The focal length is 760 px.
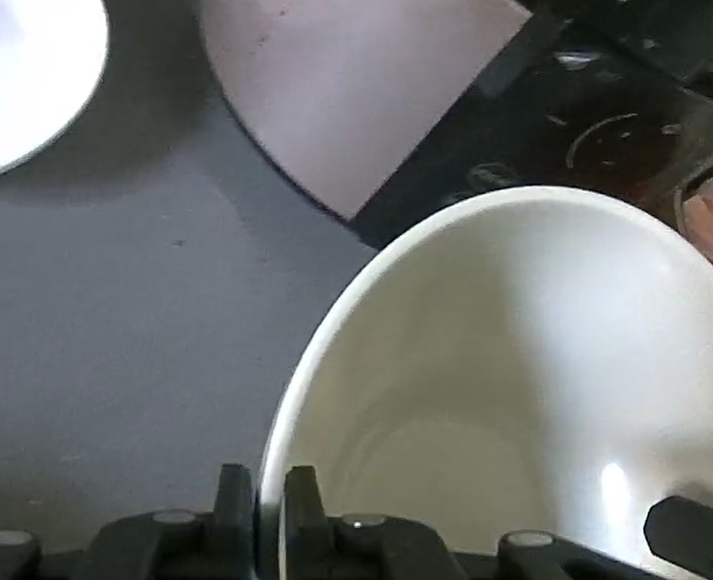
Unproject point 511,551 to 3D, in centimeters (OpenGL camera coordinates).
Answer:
(2.1, -3.4, -9.4)

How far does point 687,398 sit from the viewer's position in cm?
19.5

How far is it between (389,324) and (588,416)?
3.00 inches

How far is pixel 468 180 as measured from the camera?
30.1cm

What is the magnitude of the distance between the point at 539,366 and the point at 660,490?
0.175 feet

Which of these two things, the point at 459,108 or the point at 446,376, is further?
the point at 459,108

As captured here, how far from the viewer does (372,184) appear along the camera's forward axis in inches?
12.98

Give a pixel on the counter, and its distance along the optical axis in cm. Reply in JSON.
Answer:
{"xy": [33, 338], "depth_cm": 30.3}

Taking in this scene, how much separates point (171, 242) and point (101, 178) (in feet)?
0.153

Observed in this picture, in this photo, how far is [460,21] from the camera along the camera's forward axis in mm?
247

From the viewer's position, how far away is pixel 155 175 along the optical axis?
0.360 meters

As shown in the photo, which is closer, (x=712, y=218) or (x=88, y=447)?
(x=88, y=447)

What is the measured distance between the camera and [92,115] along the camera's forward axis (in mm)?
357

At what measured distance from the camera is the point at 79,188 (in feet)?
1.114

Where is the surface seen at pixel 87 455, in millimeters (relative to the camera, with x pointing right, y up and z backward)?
(-111, -69, -295)

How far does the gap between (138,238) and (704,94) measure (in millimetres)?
251

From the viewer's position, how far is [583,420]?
0.680 feet

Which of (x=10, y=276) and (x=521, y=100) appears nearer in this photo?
(x=521, y=100)
